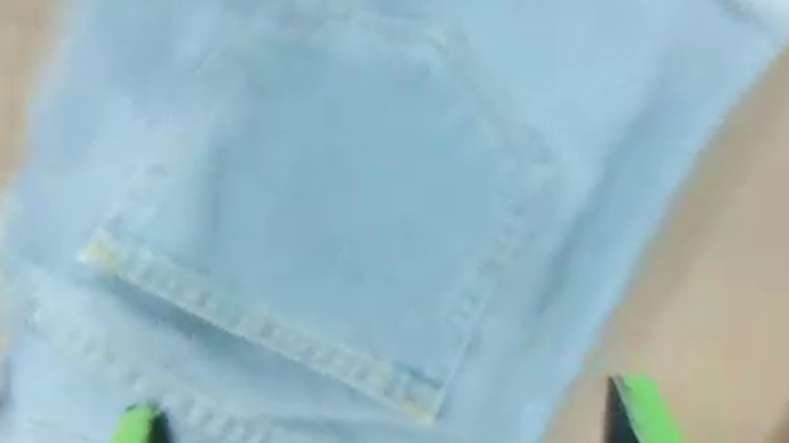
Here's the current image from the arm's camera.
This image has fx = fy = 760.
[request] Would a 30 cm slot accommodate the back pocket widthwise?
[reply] Yes
